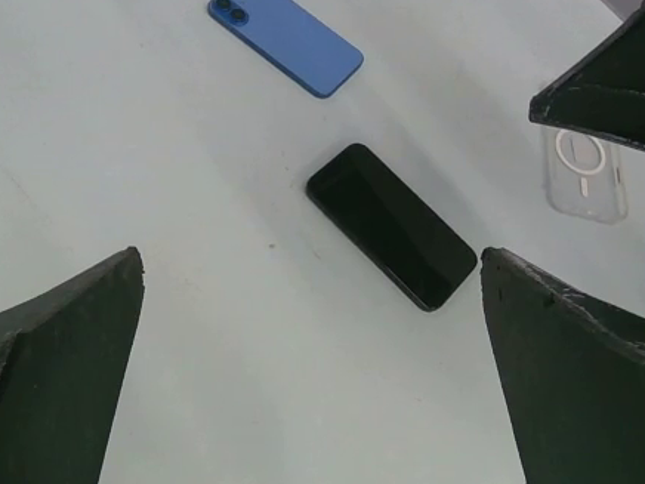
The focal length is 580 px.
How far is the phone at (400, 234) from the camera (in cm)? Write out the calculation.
Actual span: about 14.4 cm
Edge pixels: (329, 164), (456, 288)
Apparent span = sqrt((456 - 329)^2 + (288 - 164)^2) = 177 px
Distance from the camera = focal length * actual span / apparent span = 580 * 14.4 / 177 = 47.2 cm
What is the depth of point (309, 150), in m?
0.50
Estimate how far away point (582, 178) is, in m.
0.55
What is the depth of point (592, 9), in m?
0.68
